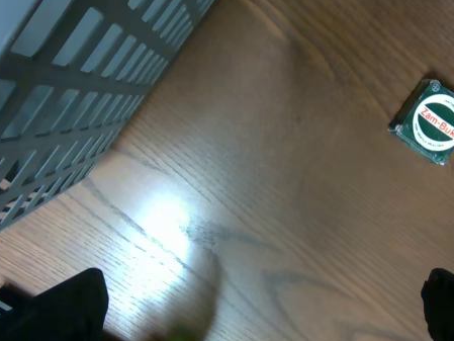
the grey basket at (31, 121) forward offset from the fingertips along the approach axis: 7.1 cm
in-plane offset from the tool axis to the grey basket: 10.3 cm left, then 2.8 cm up
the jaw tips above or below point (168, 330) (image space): above
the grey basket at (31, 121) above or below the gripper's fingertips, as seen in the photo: above
